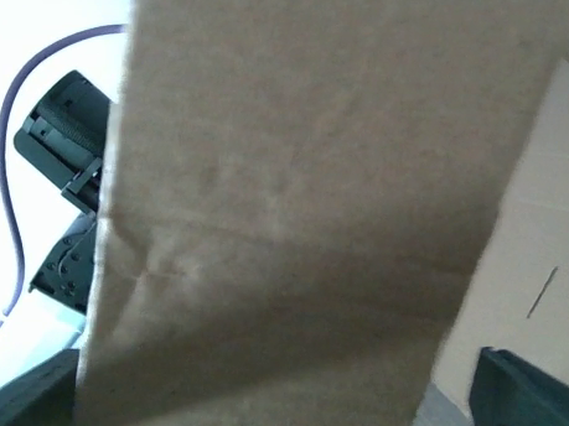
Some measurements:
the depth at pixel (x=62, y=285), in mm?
370 millimeters
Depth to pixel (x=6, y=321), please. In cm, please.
39 centimeters
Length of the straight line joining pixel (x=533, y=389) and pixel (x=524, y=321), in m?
0.47 meters
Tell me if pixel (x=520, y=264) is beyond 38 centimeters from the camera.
yes
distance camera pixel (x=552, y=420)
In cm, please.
7 centimeters
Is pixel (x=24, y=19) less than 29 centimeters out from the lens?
no
